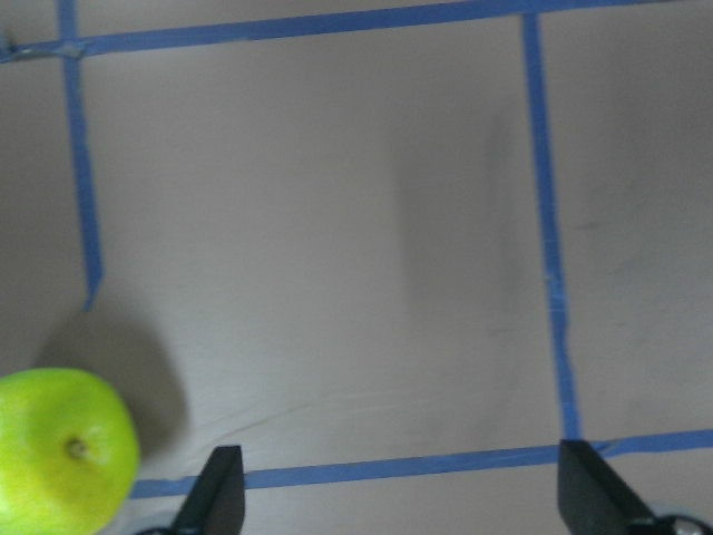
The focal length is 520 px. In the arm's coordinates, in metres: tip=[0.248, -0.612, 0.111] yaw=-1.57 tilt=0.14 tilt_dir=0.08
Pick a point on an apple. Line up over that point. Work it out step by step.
Apple: at (70, 456)
Going straight down, the gripper lands at: (384, 382)
Gap right in the image ≈ -0.149 m
Gap up in the image ≈ -0.026 m
Image right, in the arm's axes = (cos(yaw), sin(yaw)) = (cos(-1.57), sin(-1.57)) = (0.001, -1.000)
Image up, in the arm's axes = (-sin(yaw), cos(yaw)) = (1.000, 0.001)
Move = gap right * image right + gap up * image up = -0.149 * (0.001, -1.000) + (-0.026) * (1.000, 0.001) = (-0.026, 0.149) m
Target = tip + move = (0.248, -0.612) + (-0.026, 0.149) = (0.222, -0.463) m
Length of the move = sqrt((-0.026)^2 + 0.149^2) = 0.151 m
Lined up already (within 0.02 m)? 0.151 >= 0.02, so no
